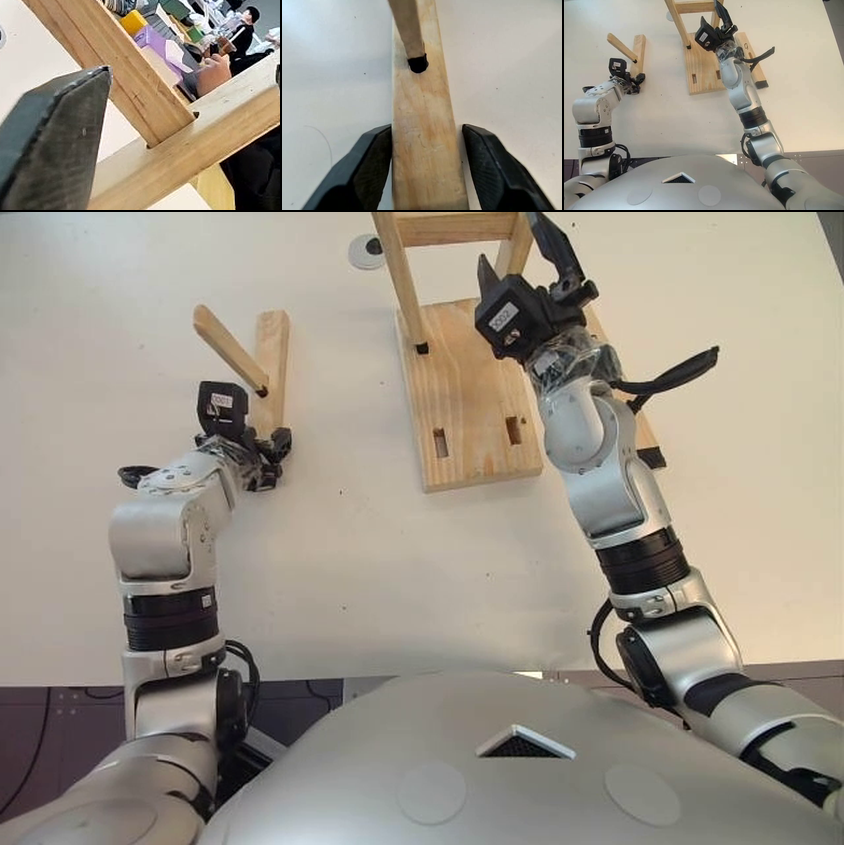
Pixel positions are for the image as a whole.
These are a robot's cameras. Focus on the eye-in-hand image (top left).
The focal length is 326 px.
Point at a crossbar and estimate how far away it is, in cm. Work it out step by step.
Pixel: (86, 43)
Edge pixels: (68, 51), (110, 14)
Apparent size = √((110 − 68)² + (51 − 14)²) = 56 px
Real size ≈ 2.6 cm
Distance from the camera = focal length × real size / apparent size = 326 × 2.6 / 56 = 15.1 cm
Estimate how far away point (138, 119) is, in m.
0.151
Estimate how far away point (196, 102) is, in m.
0.174
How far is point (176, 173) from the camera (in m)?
0.141
